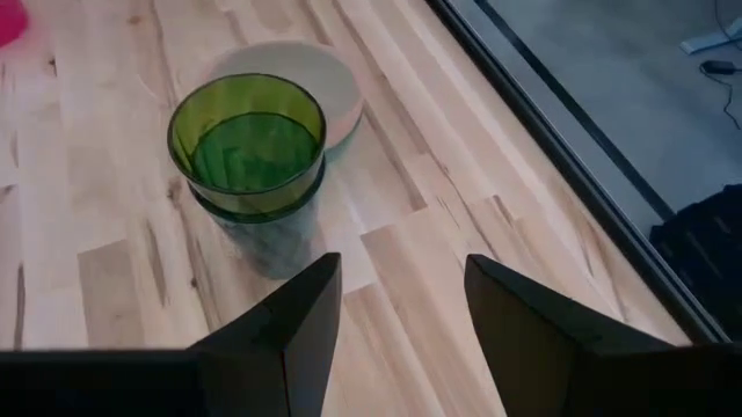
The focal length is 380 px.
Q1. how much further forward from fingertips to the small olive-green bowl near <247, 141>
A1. roughly 16.8 cm

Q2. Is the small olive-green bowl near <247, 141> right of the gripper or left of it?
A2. left

